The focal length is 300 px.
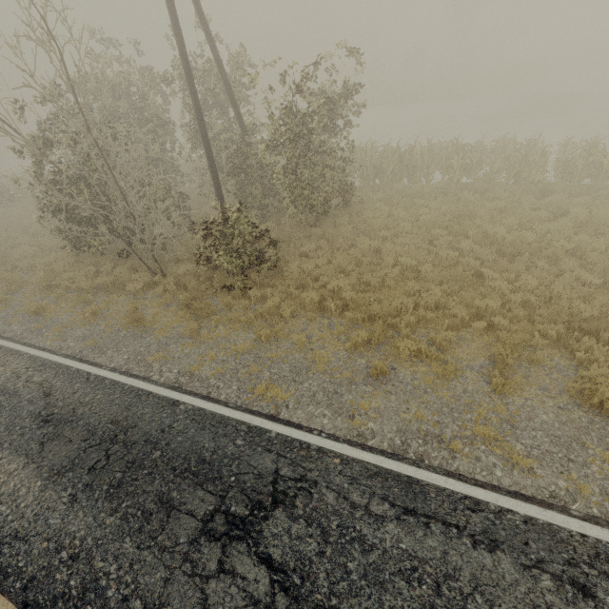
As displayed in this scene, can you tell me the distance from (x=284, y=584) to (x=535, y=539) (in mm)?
3410

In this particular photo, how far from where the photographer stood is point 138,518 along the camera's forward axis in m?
4.87

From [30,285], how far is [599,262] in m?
19.3

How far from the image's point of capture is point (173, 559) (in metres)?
4.38

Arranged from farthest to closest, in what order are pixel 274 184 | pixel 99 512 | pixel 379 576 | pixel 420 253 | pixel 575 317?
pixel 274 184 → pixel 420 253 → pixel 575 317 → pixel 99 512 → pixel 379 576

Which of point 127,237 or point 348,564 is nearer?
point 348,564

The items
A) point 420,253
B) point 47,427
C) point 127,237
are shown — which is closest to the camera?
point 47,427

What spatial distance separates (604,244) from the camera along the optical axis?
915cm

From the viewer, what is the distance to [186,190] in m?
19.8

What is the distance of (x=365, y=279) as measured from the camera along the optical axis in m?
9.29

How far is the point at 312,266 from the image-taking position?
33.5ft

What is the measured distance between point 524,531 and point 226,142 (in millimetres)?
16828

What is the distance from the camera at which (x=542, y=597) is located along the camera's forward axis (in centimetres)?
364

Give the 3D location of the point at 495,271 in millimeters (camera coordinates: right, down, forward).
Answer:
(5414, -932, 8641)

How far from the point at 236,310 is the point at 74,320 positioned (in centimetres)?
546

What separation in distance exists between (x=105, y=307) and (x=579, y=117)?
32.1 m

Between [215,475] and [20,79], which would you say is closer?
[215,475]

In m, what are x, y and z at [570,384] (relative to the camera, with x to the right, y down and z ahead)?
(5.17, 1.56, 5.92)

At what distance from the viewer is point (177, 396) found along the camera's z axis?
6.80 metres

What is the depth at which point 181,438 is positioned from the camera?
19.5 feet

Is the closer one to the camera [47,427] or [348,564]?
[348,564]
